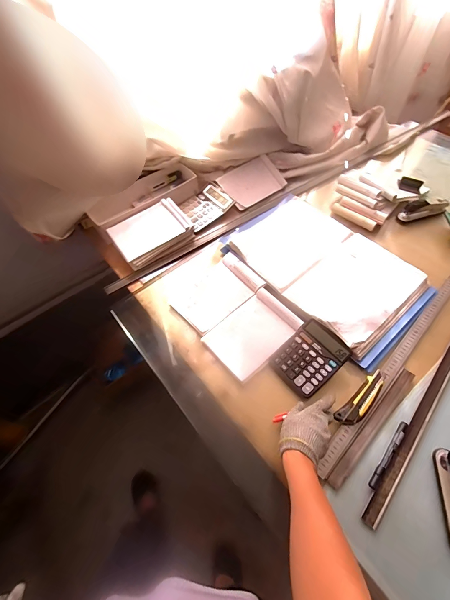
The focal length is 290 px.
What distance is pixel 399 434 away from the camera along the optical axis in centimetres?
55.5

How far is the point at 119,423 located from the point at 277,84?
52.10 inches

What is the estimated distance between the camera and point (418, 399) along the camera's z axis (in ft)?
1.959

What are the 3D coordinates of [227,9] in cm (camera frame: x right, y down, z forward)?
(0.7, -90.7, 92.1)

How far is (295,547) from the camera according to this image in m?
0.364

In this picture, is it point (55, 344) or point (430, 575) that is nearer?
point (430, 575)

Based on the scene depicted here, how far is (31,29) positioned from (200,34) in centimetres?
53.9

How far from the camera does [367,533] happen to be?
0.492 meters

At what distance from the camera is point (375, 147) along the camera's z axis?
1028mm

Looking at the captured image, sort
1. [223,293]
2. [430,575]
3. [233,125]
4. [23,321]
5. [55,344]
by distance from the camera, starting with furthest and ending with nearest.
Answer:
[55,344], [23,321], [233,125], [223,293], [430,575]

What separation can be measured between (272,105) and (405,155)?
51.3cm

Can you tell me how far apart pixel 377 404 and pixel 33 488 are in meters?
1.250

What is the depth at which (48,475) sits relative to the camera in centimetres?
112.6

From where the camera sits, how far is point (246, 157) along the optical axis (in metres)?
0.966

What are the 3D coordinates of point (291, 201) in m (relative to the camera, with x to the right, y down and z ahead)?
(0.201, -0.298, 0.892)

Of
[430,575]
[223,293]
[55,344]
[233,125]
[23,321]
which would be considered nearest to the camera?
[430,575]

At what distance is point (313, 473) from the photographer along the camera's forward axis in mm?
437

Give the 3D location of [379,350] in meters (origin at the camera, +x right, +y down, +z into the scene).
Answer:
(0.341, 0.112, 0.647)

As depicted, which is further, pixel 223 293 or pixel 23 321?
pixel 23 321

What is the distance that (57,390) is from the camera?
1242 mm

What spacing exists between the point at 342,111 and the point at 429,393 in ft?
3.035

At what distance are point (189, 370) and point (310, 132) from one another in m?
0.862

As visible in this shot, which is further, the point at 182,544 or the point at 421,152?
the point at 182,544
